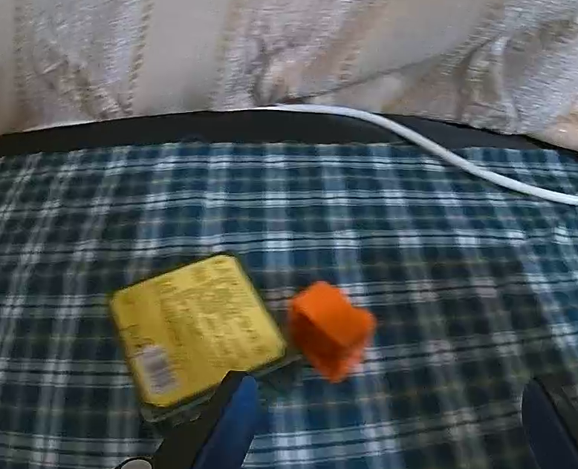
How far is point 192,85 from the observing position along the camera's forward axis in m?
0.332

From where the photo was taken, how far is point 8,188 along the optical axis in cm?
29.2

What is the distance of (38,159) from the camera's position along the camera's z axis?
31.6 centimetres

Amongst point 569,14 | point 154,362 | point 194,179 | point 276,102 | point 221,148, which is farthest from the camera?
point 276,102

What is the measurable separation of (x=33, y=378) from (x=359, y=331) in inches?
6.35

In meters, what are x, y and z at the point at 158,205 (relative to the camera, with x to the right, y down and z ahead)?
(-0.083, -0.018, 0.281)

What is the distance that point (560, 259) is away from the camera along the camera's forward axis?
0.851ft

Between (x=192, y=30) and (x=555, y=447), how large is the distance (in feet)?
1.039

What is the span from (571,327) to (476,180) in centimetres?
13.5

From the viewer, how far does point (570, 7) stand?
21.2 cm

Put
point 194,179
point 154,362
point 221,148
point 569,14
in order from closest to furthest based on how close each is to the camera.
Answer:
point 154,362 < point 569,14 < point 194,179 < point 221,148

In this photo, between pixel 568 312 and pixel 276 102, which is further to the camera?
pixel 276 102

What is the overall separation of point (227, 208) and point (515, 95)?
0.216 meters

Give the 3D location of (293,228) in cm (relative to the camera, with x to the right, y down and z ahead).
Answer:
(0.2, -0.4, 27.1)

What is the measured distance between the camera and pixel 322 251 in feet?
0.848

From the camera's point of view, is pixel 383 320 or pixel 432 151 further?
pixel 432 151

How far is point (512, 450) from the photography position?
0.565 feet

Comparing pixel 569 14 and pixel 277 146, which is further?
pixel 277 146

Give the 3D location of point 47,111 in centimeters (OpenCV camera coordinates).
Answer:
(-20.8, -10.3, 33.9)

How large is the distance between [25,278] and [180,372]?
0.136 meters

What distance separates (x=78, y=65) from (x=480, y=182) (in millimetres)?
321

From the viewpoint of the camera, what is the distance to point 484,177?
0.304m

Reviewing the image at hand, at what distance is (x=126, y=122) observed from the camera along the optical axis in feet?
1.141
